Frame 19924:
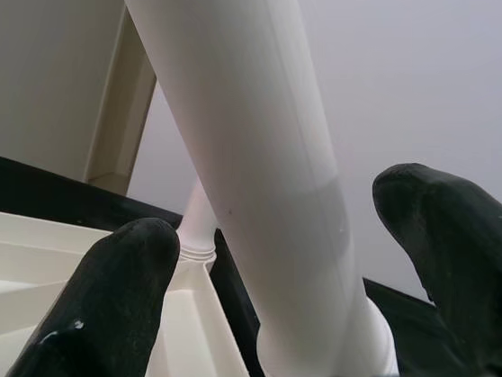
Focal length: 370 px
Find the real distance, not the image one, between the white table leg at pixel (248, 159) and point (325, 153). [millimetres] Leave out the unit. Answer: 19
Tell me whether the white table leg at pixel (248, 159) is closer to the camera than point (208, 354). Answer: Yes.
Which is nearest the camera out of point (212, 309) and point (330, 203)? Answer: point (330, 203)
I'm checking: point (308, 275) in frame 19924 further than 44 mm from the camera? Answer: Yes.
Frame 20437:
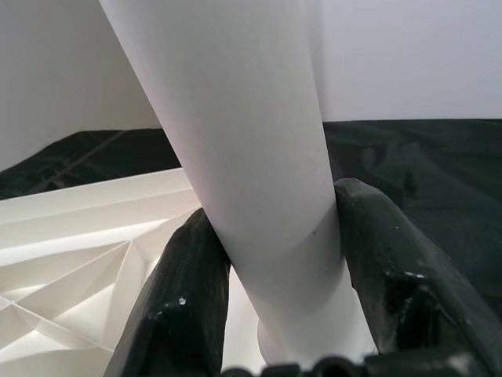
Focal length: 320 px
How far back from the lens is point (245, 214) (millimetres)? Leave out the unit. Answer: 70
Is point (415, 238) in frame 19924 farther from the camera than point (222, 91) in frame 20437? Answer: Yes.
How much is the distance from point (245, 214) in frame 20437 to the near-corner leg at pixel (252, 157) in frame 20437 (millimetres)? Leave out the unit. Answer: 13
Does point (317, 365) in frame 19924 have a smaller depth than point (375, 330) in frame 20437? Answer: No.
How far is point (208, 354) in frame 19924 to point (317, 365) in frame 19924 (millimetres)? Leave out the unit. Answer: 235
